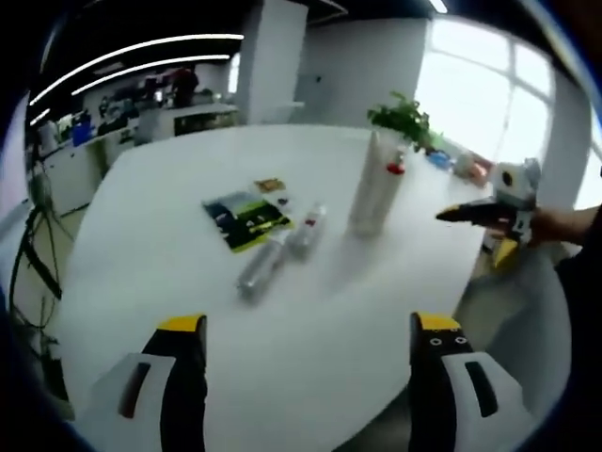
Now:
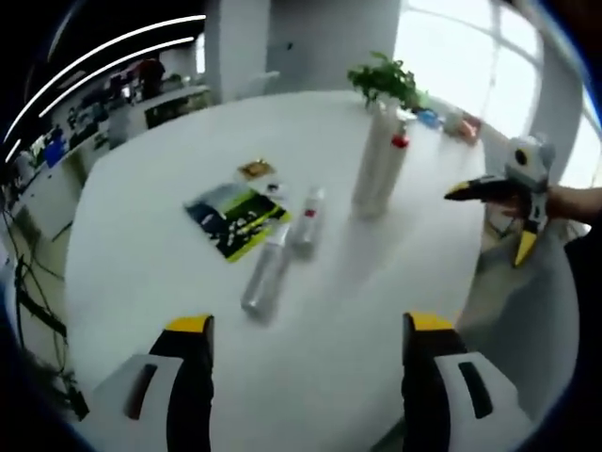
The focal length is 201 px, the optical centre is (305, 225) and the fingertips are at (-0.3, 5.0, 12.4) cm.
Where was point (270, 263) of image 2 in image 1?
[269, 256]
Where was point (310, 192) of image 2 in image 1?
[314, 207]
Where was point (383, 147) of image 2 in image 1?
[378, 172]
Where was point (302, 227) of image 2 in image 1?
[302, 232]
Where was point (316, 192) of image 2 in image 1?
[319, 207]
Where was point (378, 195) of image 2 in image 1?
[374, 215]
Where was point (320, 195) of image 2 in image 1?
[322, 211]
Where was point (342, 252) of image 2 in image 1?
[335, 259]
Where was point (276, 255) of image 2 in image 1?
[275, 250]
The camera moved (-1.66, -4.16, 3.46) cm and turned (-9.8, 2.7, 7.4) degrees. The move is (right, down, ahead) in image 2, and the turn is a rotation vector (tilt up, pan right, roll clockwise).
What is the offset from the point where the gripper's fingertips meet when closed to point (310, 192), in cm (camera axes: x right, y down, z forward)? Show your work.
In image 1: (314, 207)
Lens distortion: small
Without the rotation = (314, 207) rotated by (9.8, -2.7, -7.4) degrees = (300, 171)
Parallax in y = 171 − 192 = -21 px
Pixels from centre = 171 − 225 = -54 px
Depth = (focal length × move down − pixels from centre × move ahead) ÷ parallax = (201 × (-4.16) − (-54) × 3.46) ÷ (-21) = (-836.16 − (-186.84)) ÷ (-21) = -649.32 ÷ (-21) = 30.9 cm
Right of the camera = (x − centre x) × depth ÷ focal length = (310 − 305) × 30.9 ÷ 201 = 0.8 cm
Down from the camera = (y − centre y) × depth ÷ focal length = (192 − 225) × 30.9 ÷ 201 = -5.1 cm
Offset = (right, down, depth) − fingertips = (0.8, -5.1, 30.9) − (-0.3, 5.0, 12.4) = (1.1, -10.1, 18.5) cm
Would closing now pinch that exact spot? no
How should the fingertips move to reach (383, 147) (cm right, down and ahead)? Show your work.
In image 1: (378, 172)
Lens distortion: too large to triangulate
Depth by eye ≈ 22.6 cm
Right of the camera ≈ 9.8 cm
Down from the camera ≈ -9.8 cm
Offset = (right, down, depth) − fingertips = (9.8, -9.8, 22.6) − (-0.3, 5.0, 12.4) = (10.1, -14.8, 10.2) cm
Would closing now pinch that exact spot? no
